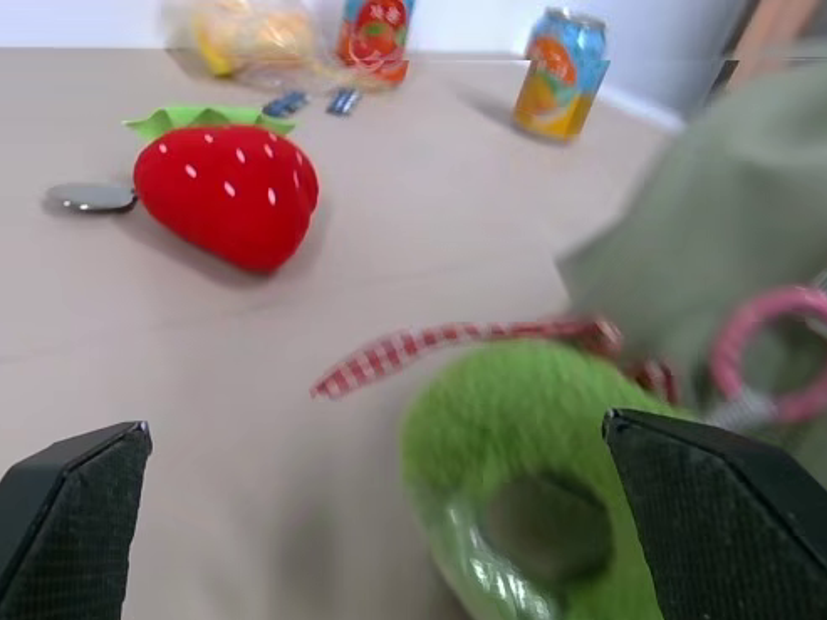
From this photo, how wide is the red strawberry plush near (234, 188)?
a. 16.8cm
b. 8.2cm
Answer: b
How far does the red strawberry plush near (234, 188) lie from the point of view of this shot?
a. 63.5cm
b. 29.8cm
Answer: b
